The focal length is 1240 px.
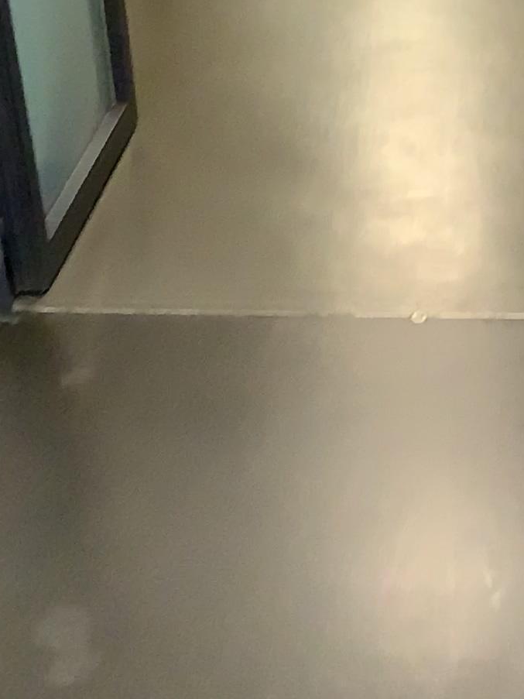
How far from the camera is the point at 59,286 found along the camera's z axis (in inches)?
108

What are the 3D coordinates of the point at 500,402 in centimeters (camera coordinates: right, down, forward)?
(45, 10, 231)

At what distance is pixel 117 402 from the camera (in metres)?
2.38

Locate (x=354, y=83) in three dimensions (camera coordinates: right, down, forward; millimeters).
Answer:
(272, -777, 3573)

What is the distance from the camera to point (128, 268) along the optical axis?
2783 millimetres

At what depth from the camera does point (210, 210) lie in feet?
9.78

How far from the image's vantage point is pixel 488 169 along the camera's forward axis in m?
3.07

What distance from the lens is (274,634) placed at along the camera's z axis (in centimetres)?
188

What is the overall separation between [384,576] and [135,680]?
42cm

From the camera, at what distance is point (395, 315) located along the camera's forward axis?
8.44 feet

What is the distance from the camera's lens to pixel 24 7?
9.57 ft

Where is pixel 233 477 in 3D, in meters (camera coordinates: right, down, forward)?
(-0.05, 0.22, 2.18)

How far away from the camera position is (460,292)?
262cm
